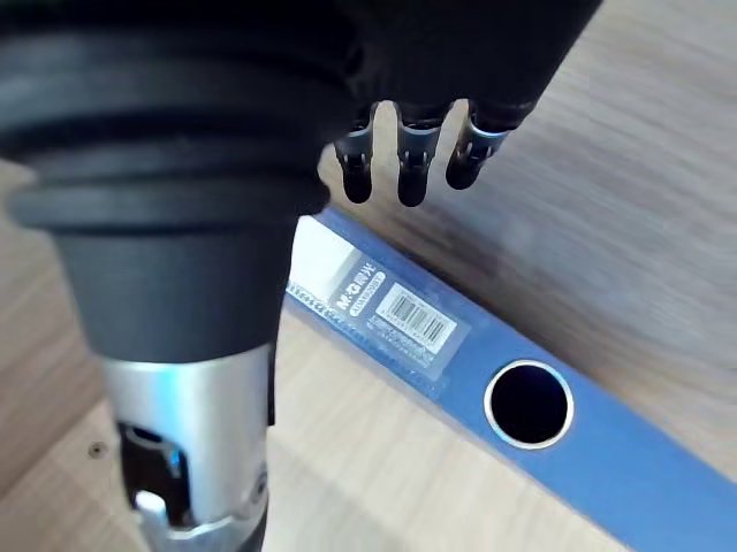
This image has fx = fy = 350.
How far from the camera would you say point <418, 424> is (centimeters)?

27.6

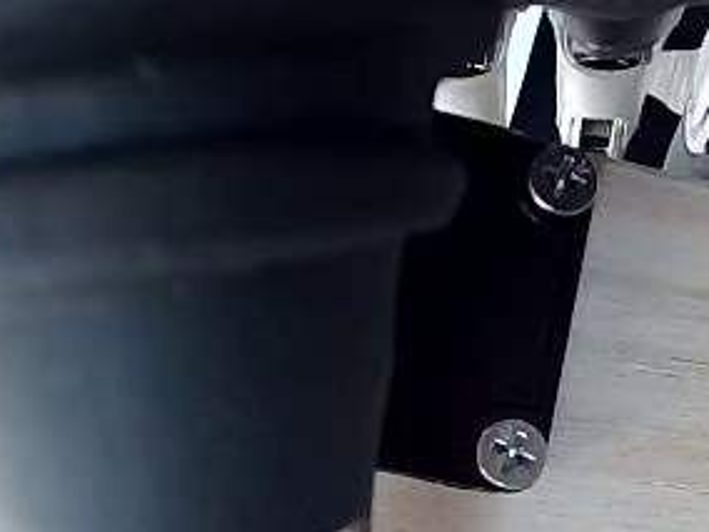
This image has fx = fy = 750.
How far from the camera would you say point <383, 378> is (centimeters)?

6.2

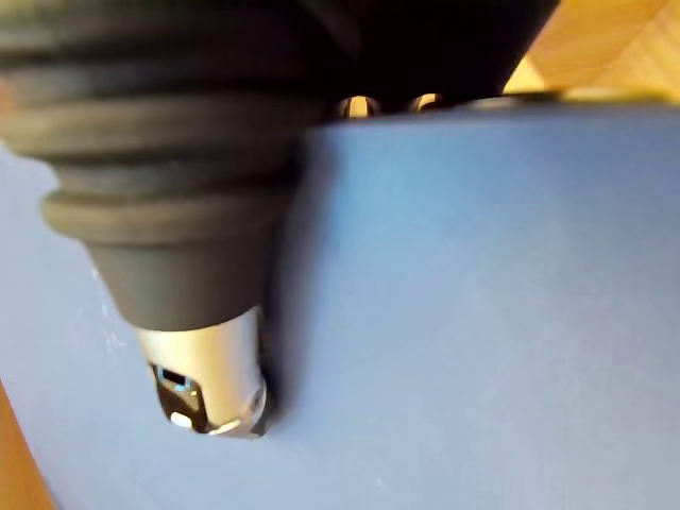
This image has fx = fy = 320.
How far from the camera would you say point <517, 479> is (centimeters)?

12.7

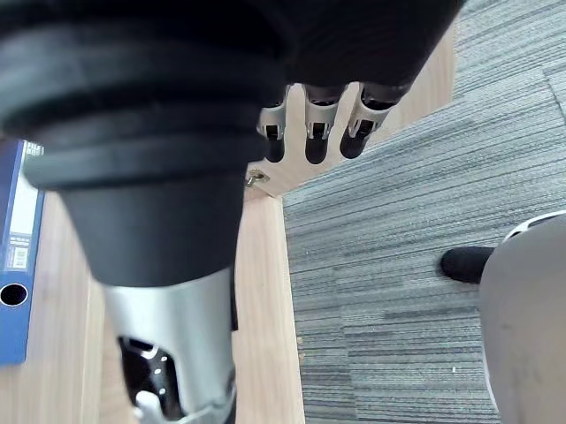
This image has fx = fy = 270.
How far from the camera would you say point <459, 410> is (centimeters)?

45.4

